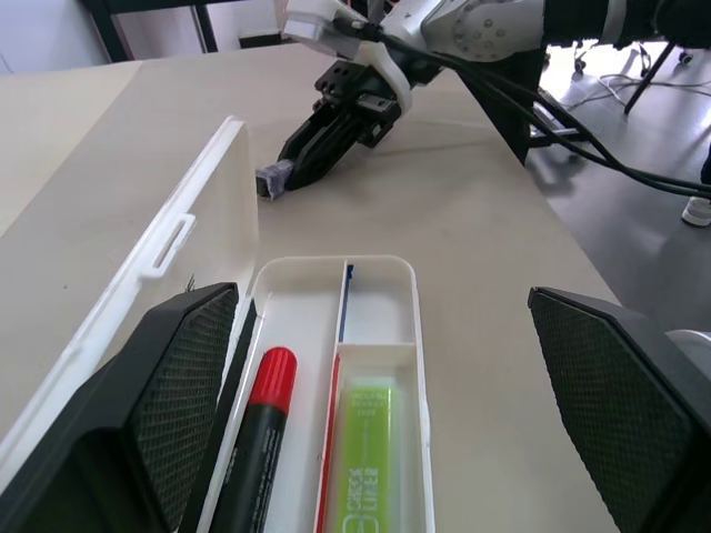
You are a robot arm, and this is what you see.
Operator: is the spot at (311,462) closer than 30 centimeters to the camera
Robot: Yep
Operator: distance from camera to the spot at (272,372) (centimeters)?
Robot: 18.0 centimeters
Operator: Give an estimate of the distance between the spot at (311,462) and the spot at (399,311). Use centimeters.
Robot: 8.1 centimeters
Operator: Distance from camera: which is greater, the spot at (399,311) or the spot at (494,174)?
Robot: The spot at (494,174)
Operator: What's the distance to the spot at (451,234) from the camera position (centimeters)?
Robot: 25.8 centimeters
